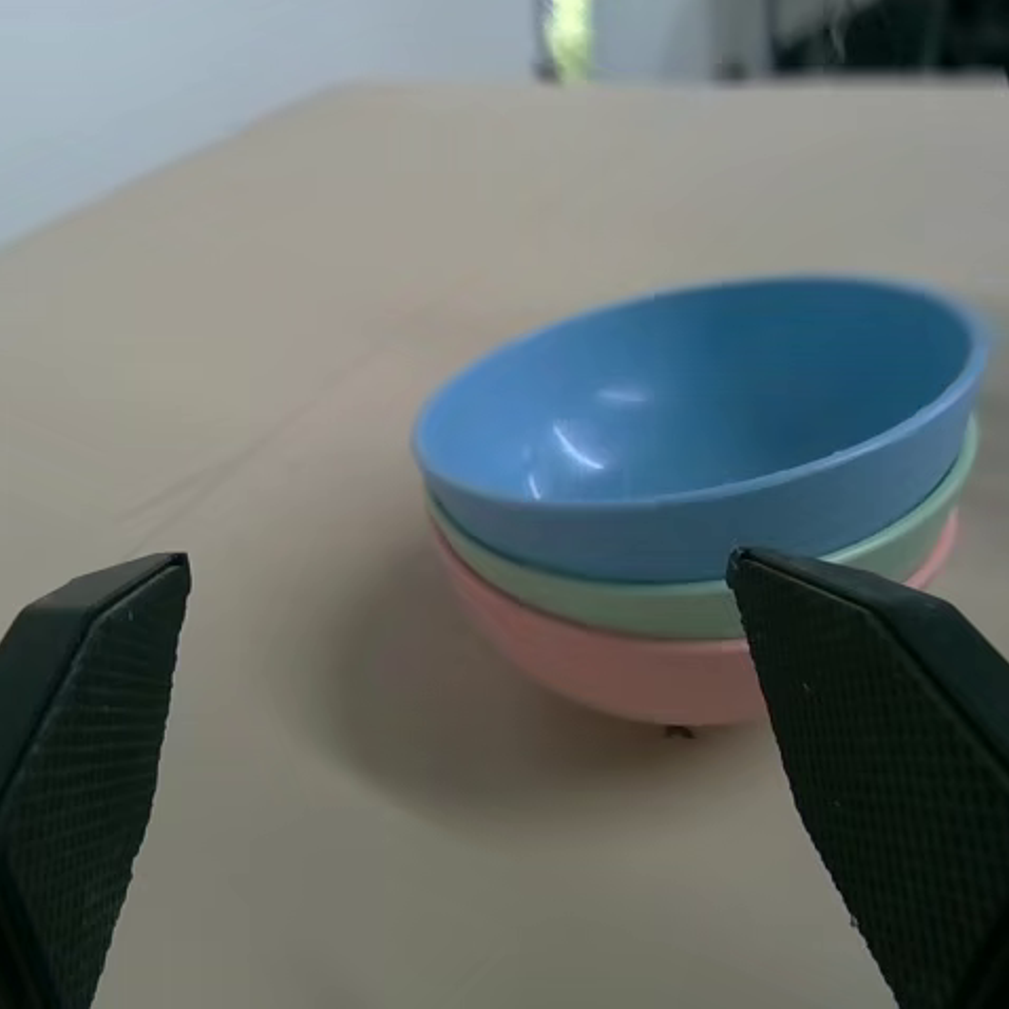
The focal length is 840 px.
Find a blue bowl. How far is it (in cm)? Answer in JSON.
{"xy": [668, 429], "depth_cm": 26.3}
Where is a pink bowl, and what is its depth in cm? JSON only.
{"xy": [644, 676], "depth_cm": 18.6}
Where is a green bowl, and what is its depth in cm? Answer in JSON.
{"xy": [695, 608], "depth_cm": 17.2}
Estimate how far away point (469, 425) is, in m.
0.24
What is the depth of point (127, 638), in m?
0.08
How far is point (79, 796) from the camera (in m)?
0.07
